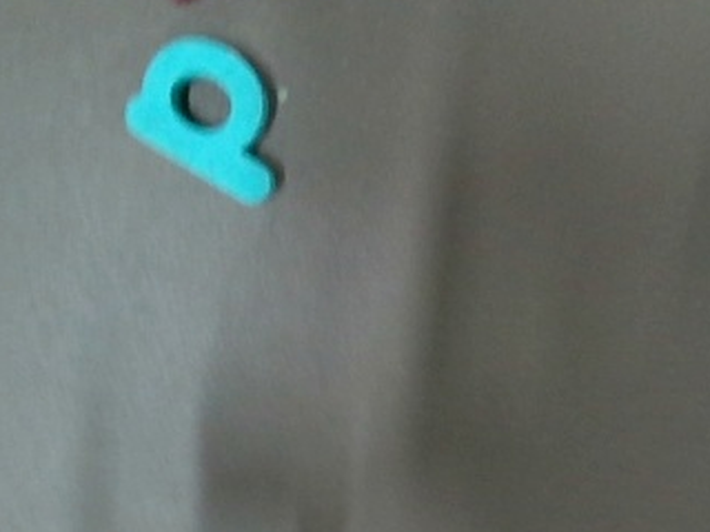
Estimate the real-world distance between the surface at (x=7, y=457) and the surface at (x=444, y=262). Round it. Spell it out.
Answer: ten centimetres
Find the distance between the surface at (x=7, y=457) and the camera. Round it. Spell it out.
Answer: twenty centimetres
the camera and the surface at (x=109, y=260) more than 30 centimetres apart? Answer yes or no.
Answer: no
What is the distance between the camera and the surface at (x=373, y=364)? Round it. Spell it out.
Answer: nineteen centimetres
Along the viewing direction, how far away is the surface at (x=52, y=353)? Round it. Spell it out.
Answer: nineteen centimetres
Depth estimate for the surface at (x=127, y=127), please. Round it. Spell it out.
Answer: nineteen centimetres
